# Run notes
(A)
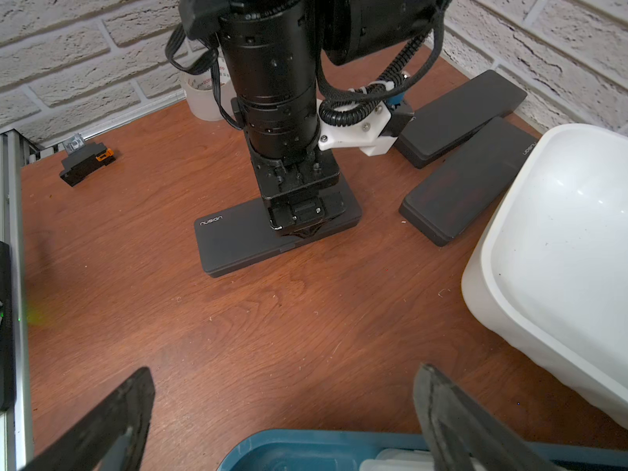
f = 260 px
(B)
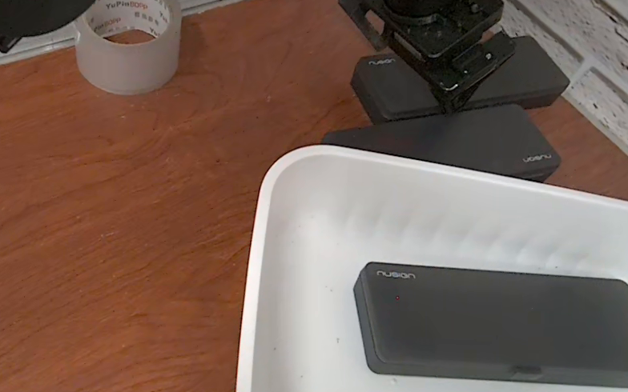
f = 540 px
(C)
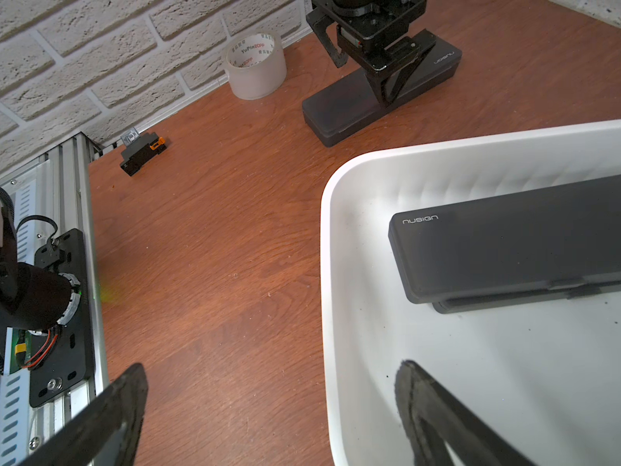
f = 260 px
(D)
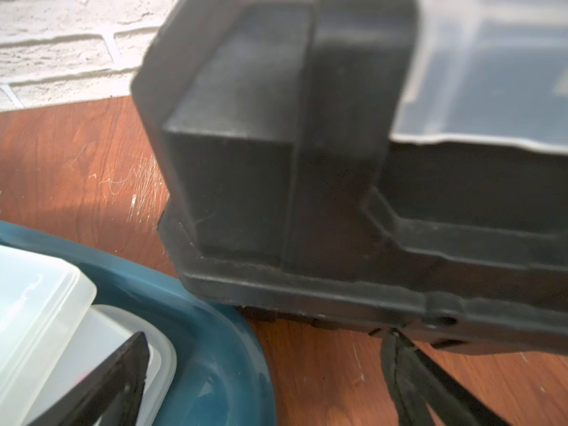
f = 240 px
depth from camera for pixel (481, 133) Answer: About 5.4 centimeters.
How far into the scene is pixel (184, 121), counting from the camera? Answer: About 5.2 centimeters.
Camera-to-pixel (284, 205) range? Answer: About 6.3 centimeters.
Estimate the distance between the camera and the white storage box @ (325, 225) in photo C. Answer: About 22.0 centimeters.
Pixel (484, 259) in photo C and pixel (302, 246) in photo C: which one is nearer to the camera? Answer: Pixel (484, 259) in photo C.
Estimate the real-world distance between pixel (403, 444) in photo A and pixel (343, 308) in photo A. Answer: About 12.7 centimeters.
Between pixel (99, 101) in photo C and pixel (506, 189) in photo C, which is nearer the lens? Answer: Pixel (506, 189) in photo C.
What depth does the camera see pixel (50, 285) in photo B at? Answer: About 34.6 centimeters.
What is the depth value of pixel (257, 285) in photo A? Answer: About 30.3 centimeters.
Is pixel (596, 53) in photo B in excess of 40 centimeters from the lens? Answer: Yes.
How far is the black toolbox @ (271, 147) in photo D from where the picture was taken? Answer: About 5.3 centimeters.
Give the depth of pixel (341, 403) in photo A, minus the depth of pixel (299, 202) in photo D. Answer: 19.7 centimeters.
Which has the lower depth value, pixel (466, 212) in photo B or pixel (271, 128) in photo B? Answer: Pixel (466, 212) in photo B.
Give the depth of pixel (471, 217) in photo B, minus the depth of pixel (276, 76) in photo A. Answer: 26.1 centimeters.
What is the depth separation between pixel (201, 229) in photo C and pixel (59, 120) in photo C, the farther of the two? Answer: About 8.2 centimeters.
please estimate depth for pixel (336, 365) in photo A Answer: About 27.2 centimeters.
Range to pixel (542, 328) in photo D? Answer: About 8.4 centimeters.
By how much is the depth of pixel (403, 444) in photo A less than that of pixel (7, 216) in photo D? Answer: 3.4 centimeters.
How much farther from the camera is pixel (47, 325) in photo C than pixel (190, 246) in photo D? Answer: 16.6 centimeters.
